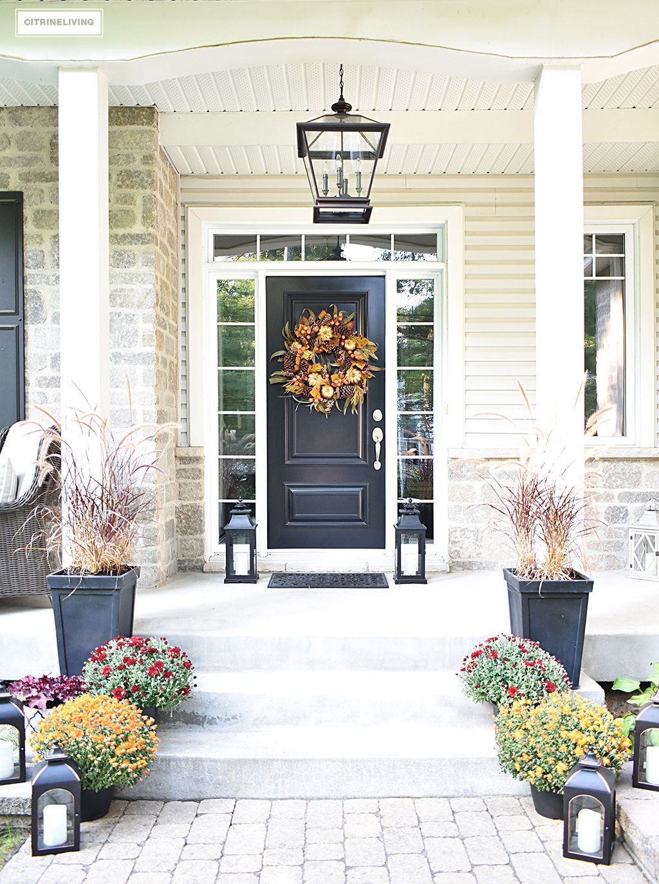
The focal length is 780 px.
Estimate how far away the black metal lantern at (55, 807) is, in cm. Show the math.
Endpoints: (56, 745), (55, 854)
True size ≈ 35.2 cm
Size in the image = √((56 - 55)² + (854 - 745)²) = 109 px
Depth = focal length × true size / size in the image = 780 × 35.2 / 109 = 251.9 cm
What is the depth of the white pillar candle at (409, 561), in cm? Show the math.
Endpoints: (410, 542), (410, 575)
True size ≈ 20.3 cm
Size in the image = 575 - 542 = 33 px
Depth = focal length × true size / size in the image = 780 × 20.3 / 33 = 479.8 cm
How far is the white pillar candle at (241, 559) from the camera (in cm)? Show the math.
Endpoints: (241, 543), (241, 575)
True size ≈ 19.6 cm
Size in the image = 575 - 543 = 32 px
Depth = focal length × true size / size in the image = 780 × 19.6 / 32 = 477.8 cm
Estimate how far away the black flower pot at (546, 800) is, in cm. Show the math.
Endpoints: (530, 785), (562, 820)
True size ≈ 16.4 cm
Size in the image = √((562 - 530)² + (820 - 785)²) = 47 px
Depth = focal length × true size / size in the image = 780 × 16.4 / 47 = 272.2 cm
